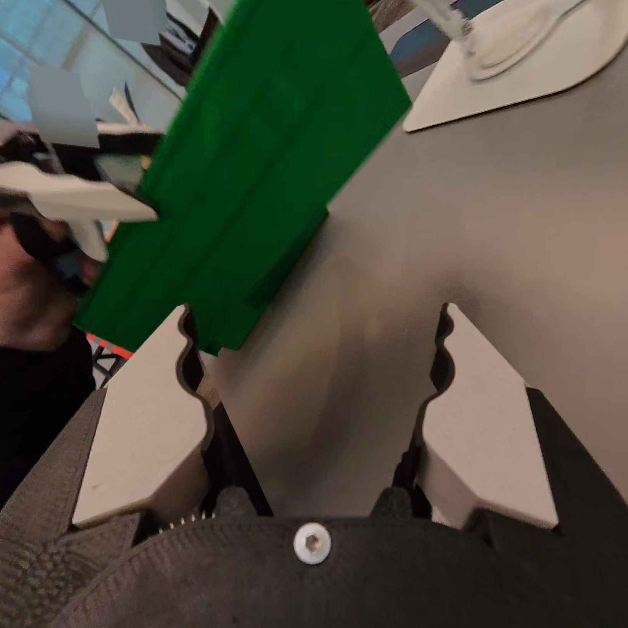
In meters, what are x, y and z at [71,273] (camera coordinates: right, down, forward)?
(-0.205, -0.033, 0.268)

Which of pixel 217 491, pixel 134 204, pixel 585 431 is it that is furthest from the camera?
pixel 217 491

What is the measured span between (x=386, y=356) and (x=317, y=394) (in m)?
0.09

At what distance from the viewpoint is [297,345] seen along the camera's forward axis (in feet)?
1.28

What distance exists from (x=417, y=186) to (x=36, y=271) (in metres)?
0.36

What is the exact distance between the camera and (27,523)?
0.05 metres

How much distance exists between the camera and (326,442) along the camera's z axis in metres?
0.28

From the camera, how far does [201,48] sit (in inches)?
62.75

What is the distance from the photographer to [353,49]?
0.556 feet

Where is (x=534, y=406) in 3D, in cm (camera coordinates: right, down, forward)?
(5.7, 2.4, 7.8)

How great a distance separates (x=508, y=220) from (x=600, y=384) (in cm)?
14.2

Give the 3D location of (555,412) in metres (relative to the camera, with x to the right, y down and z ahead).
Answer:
(0.061, 0.025, 0.076)

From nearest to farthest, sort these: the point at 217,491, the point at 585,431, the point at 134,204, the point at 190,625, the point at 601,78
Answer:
the point at 190,625
the point at 585,431
the point at 134,204
the point at 601,78
the point at 217,491

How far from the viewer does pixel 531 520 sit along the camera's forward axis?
0.05m

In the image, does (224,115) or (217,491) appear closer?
(224,115)

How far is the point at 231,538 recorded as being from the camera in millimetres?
48

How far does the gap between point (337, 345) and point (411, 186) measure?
0.665 ft

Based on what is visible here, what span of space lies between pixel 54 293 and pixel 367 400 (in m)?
0.28

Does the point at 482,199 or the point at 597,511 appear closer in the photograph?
the point at 597,511

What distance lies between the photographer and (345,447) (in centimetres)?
26.5

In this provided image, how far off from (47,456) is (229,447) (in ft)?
1.24

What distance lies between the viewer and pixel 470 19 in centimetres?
43.2
